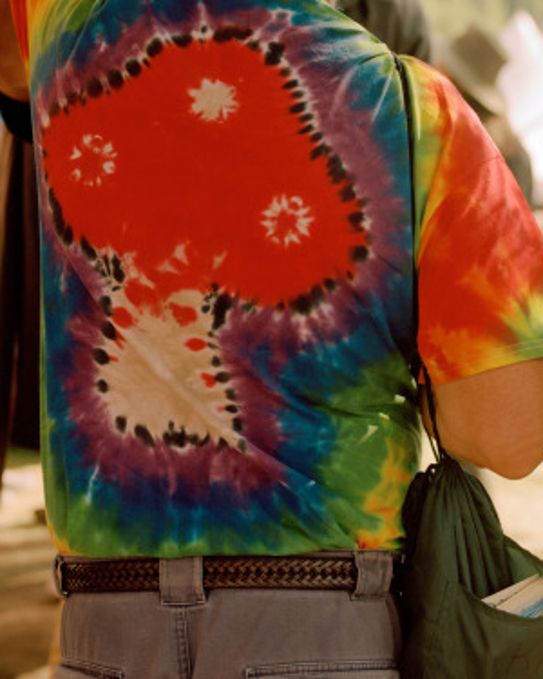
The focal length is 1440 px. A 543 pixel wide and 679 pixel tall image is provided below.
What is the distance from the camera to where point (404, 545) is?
69.2 inches

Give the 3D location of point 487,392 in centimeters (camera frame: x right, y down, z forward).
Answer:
(25, 6, 166)

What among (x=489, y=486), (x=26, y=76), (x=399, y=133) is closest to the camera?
(x=399, y=133)

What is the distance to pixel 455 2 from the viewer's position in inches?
2325

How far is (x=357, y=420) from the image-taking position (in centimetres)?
169

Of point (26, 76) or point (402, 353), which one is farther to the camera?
point (26, 76)

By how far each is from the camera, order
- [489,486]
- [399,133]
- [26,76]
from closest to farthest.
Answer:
1. [399,133]
2. [26,76]
3. [489,486]

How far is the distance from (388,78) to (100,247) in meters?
0.40

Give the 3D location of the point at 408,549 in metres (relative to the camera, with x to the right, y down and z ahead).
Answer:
(0.16, 0.25, 1.76)

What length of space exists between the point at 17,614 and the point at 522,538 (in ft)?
9.09

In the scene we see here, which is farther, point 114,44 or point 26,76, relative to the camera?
point 26,76

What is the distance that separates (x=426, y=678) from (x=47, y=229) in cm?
72

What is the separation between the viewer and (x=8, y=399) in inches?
121

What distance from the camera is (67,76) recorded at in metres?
1.75

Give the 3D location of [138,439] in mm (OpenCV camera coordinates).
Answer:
(-160, 120, 1730)

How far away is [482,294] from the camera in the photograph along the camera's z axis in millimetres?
1625

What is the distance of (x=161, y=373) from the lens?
1.72 m

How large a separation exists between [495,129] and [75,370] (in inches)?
108

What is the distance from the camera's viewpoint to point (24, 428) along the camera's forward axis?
3.22 meters

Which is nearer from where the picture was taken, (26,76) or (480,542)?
(480,542)

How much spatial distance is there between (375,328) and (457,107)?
271 millimetres

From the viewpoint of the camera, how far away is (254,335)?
1.67 metres

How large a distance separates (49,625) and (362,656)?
12.4 feet
